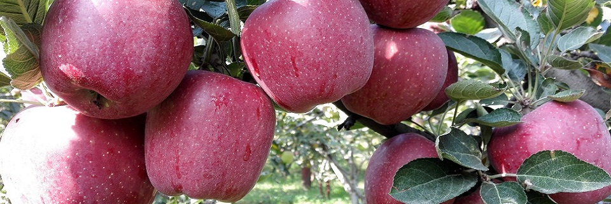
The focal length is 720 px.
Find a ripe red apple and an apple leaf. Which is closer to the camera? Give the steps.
Ripe red apple: at (400, 75), depth ≈ 47.0 cm
Apple leaf: at (474, 49), depth ≈ 53.3 cm
Compare the depths: 47.0 < 53.3
Answer: ripe red apple
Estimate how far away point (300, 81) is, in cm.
40.8
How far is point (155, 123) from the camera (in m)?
0.412
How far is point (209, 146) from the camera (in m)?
0.403
